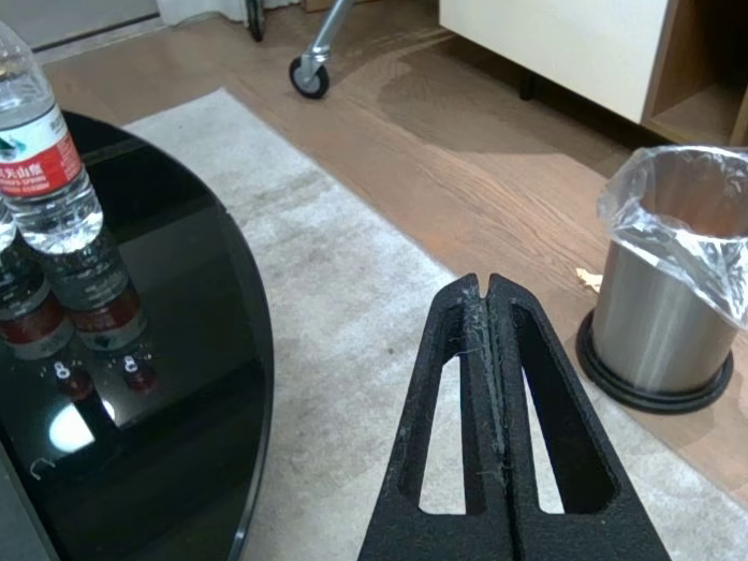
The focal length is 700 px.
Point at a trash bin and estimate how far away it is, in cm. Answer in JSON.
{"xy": [735, 260], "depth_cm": 78.6}
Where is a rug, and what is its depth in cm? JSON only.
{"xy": [353, 281], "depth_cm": 121.5}
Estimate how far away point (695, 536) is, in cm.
87.6
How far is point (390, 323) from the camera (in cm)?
114.7
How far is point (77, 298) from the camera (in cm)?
52.2
